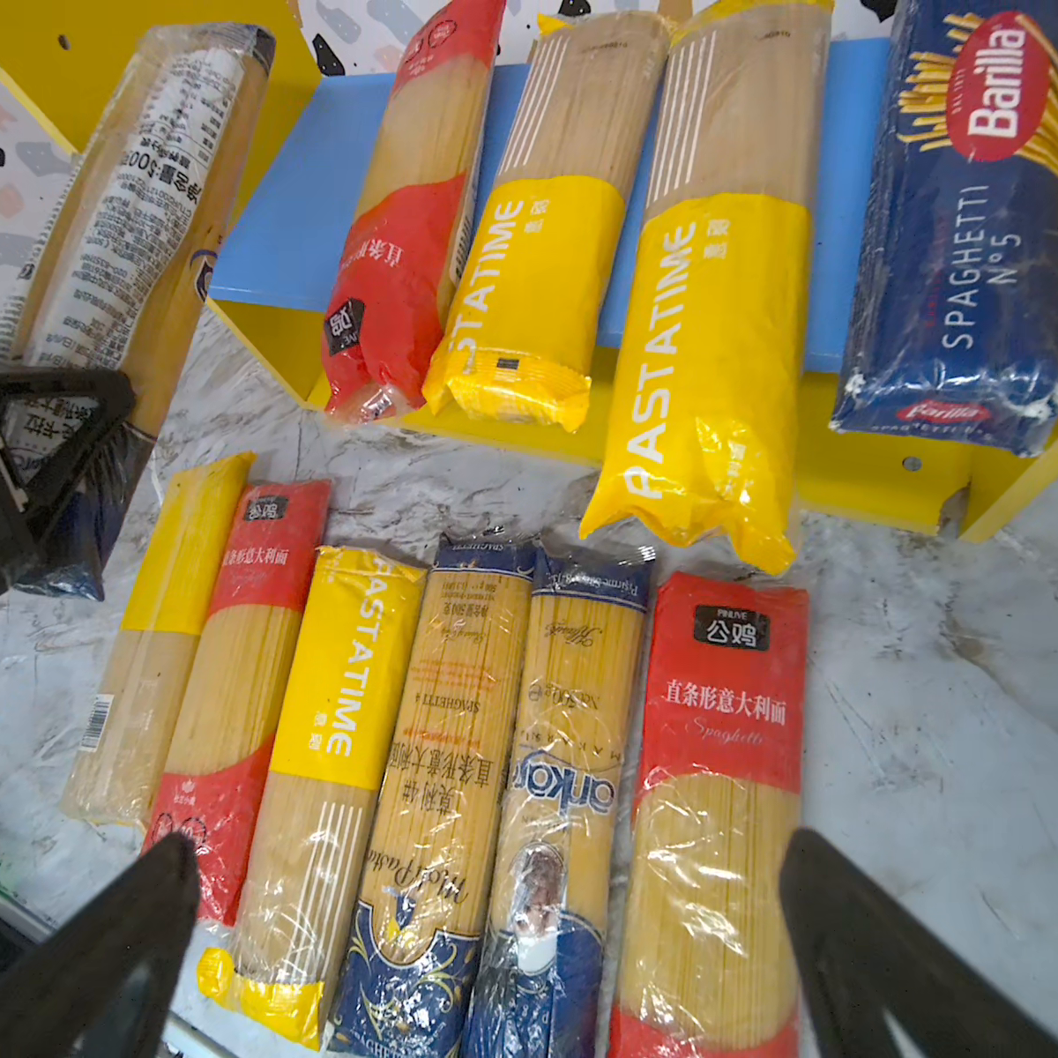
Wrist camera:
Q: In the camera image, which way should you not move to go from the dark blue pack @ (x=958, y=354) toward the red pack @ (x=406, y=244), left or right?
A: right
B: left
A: A
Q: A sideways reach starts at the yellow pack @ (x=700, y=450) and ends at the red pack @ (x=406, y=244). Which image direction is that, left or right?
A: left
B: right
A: A
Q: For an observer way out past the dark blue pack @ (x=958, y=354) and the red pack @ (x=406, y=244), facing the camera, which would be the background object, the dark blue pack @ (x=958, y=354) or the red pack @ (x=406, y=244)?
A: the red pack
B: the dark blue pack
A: B
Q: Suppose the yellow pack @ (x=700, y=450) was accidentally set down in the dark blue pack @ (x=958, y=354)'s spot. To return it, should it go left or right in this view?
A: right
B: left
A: B
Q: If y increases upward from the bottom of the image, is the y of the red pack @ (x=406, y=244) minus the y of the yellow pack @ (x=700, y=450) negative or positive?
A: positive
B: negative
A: A
